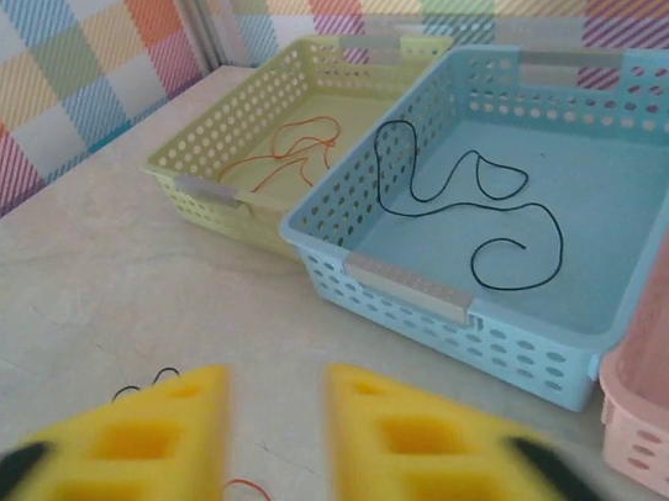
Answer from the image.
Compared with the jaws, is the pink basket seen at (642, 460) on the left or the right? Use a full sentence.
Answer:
To line up with the pink basket seen at (642, 460), the gripper must shift right.
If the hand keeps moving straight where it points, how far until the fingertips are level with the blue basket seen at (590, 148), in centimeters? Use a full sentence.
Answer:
The approach depth from the fingertips to the blue basket seen at (590, 148) is about 34.1 cm.
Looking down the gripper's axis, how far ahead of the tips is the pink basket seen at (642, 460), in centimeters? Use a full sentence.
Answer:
The gripper's remaining advance to be level with the pink basket seen at (642, 460) is 8.5 cm.
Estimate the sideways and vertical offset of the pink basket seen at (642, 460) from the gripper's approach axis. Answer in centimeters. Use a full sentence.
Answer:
In the gripper's own frame, pointing the fingers straight at the pink basket seen at (642, 460) calls for a shift of 17.5 cm to the right and 13.7 cm down.
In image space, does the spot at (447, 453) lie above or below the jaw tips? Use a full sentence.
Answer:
The spot at (447, 453) appears below the jaw tips in the image.
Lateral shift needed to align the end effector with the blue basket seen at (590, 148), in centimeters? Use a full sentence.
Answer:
The lateral move that lines the hand up with the blue basket seen at (590, 148) is 28.4 cm to the right.
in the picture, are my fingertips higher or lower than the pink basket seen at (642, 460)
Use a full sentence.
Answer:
In the picture, the fingertips appear higher than the pink basket seen at (642, 460).
